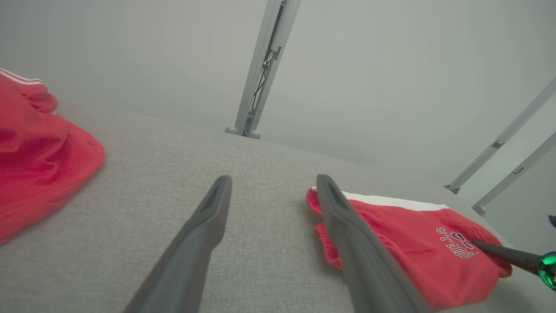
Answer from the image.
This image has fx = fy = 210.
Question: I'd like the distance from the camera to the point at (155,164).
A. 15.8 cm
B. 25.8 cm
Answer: B

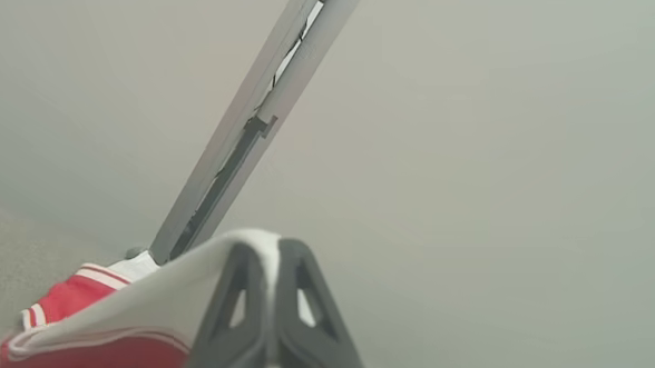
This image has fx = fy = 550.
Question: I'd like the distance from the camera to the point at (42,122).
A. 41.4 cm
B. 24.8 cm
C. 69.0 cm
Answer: C

